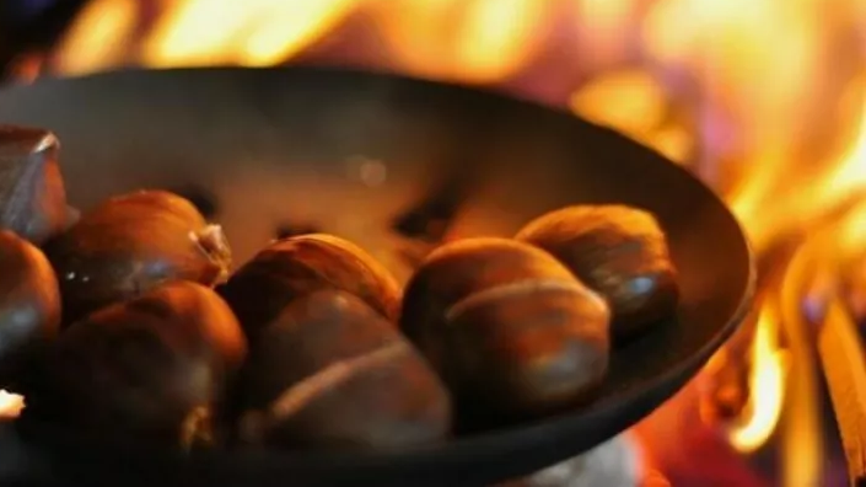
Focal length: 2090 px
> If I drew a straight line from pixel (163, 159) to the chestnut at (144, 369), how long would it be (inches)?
4.2 in.
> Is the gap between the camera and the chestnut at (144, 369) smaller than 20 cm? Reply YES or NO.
NO.
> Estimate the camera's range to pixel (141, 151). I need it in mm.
387 mm.
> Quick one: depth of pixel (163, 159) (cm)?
38.8 cm.
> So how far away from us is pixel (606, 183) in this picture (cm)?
36.9 cm.
